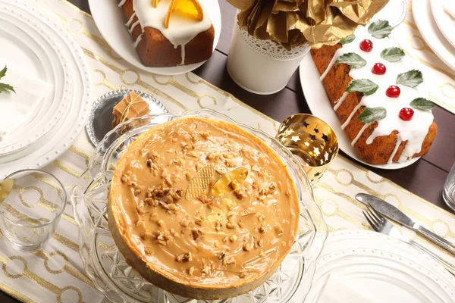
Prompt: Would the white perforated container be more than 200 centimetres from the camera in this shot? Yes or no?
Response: no

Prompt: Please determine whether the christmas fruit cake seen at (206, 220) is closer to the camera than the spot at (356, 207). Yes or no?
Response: yes

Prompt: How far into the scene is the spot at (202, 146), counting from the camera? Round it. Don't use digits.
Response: one hundred six centimetres

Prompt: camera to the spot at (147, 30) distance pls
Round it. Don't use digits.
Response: one hundred twenty centimetres

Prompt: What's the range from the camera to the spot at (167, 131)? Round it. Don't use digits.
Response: one hundred seven centimetres

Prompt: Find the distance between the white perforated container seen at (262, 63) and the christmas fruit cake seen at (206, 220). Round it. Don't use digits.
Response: thirty-one centimetres

